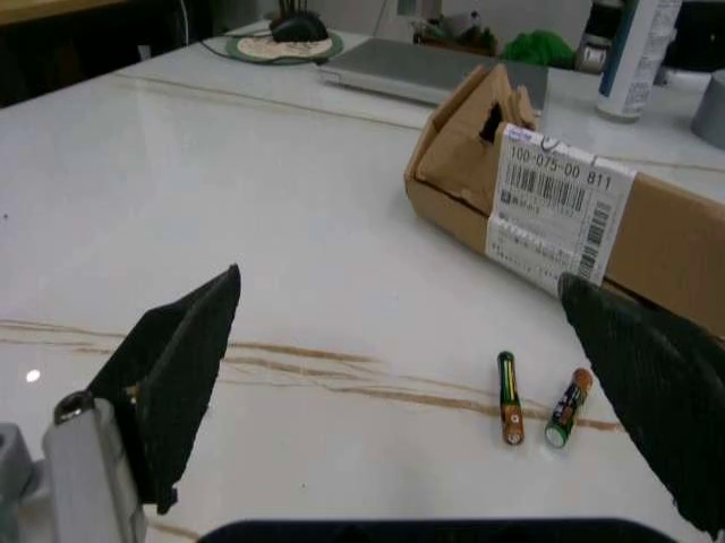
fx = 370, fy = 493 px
I'd like to know which is nearer the camera: the torn cardboard box at <544, 204> or pixel <432, 279>. Use a full sentence.
Looking at the torn cardboard box at <544, 204> and pixel <432, 279>, what sits nearer the lens is the torn cardboard box at <544, 204>.
I'd like to know which is nearer the camera: pixel <73, 169> or pixel <18, 364>. Use a full sentence.
Looking at pixel <73, 169> and pixel <18, 364>, what sits nearer the lens is pixel <18, 364>.
I'd like to know which is nearer the camera: pixel <322, 51> or pixel <292, 313>. Use a full sentence.
Looking at pixel <322, 51> and pixel <292, 313>, what sits nearer the lens is pixel <292, 313>.
Please tell me the depth of pixel <470, 387> as seen from the camera. No need to be exact. Use a full sentence.
The camera sees pixel <470, 387> at a depth of 21 centimetres.
